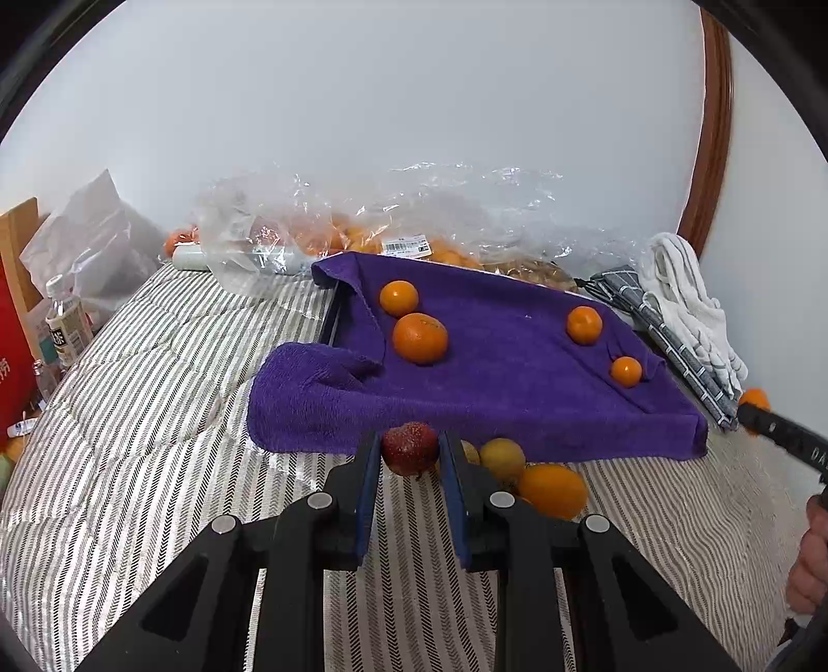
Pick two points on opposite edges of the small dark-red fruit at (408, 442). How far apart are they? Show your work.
Real span ≈ 2.0 cm
Edge pixels: (405, 423), (415, 474)
Span in the image = √((415 − 405)² + (474 − 423)²) = 52 px
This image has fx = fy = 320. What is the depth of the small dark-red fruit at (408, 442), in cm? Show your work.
Distance from the camera = focal length × real span / span in the image = 320 × 2.0 / 52 = 12.3 cm
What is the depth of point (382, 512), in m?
0.147
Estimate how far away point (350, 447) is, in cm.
16.7
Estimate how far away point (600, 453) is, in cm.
19.2
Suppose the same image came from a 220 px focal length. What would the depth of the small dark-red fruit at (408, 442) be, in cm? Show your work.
Distance from the camera = focal length × real span / span in the image = 220 × 2.0 / 52 = 8.5 cm
